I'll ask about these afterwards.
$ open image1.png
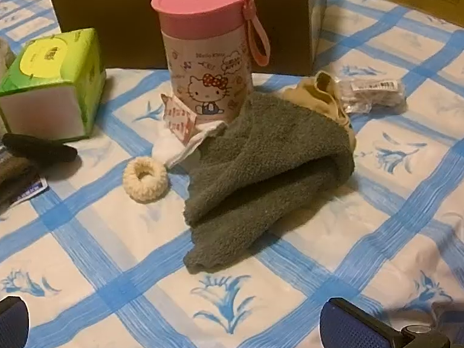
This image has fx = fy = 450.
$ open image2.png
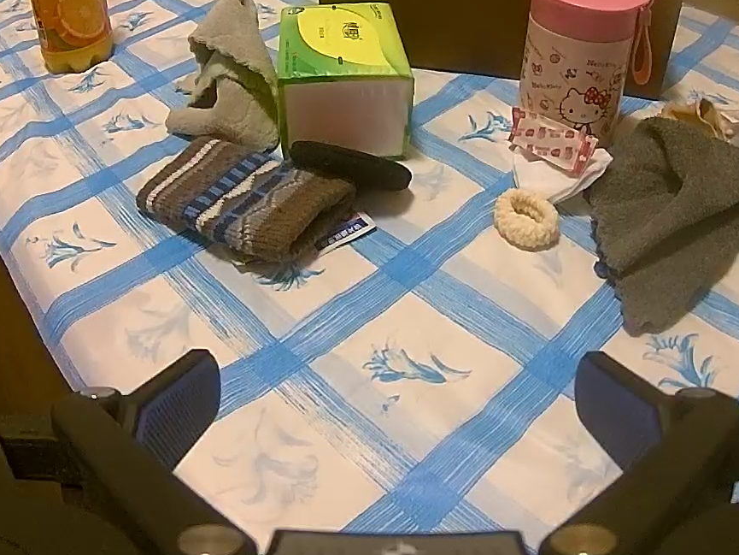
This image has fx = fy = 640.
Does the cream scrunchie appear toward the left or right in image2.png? right
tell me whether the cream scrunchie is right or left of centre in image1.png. left
